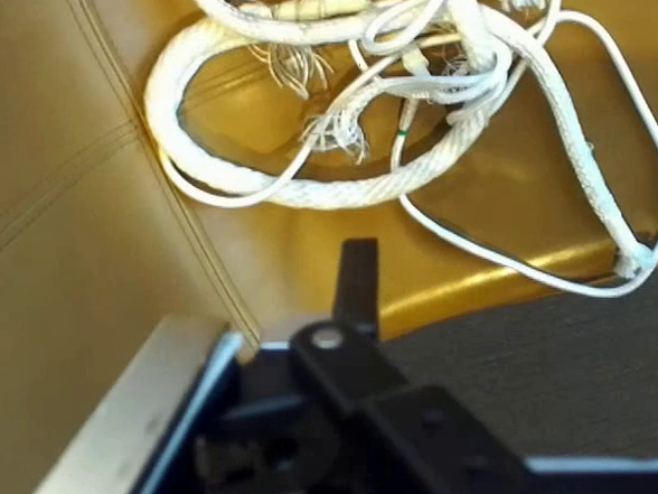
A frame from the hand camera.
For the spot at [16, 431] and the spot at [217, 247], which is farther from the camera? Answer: spot at [217, 247]
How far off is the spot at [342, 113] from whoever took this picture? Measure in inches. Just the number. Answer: 20.8
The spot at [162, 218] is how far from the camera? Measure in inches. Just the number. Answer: 21.2
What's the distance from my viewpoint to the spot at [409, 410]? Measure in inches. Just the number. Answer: 3.9
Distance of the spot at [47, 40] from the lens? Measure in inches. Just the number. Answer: 18.4
